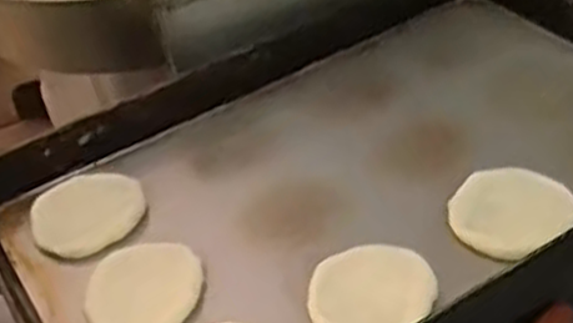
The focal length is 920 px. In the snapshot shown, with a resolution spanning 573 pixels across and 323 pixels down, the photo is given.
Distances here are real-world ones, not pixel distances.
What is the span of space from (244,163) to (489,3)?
34.4 centimetres

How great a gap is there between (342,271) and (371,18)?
0.391 meters

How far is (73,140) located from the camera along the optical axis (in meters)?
0.863

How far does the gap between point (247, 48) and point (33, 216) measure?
0.273 meters

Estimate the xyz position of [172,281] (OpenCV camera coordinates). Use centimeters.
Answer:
(-8.8, 9.3, 71.8)

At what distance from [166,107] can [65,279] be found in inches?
8.51

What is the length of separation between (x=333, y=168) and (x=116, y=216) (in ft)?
0.645

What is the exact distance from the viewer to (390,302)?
2.236ft

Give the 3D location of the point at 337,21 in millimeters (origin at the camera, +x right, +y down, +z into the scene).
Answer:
(55, -150, 980)

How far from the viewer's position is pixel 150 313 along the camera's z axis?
0.701 meters

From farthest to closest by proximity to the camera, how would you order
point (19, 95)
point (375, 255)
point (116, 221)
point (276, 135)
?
point (19, 95)
point (276, 135)
point (116, 221)
point (375, 255)

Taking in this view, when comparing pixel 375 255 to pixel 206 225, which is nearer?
pixel 375 255

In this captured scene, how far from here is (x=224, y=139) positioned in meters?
0.901

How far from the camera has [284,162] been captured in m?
0.854

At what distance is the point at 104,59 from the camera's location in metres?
1.018

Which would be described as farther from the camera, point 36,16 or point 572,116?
point 36,16

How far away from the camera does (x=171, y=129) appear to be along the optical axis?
0.904 metres

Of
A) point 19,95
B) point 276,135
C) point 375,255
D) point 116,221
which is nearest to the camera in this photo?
point 375,255

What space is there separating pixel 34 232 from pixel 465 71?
17.30 inches

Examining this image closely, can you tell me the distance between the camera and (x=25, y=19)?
3.211ft

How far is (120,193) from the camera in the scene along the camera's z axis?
0.824 m

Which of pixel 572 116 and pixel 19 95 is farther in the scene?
pixel 19 95

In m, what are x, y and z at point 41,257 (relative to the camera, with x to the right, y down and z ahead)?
(-0.210, 0.083, 0.798)
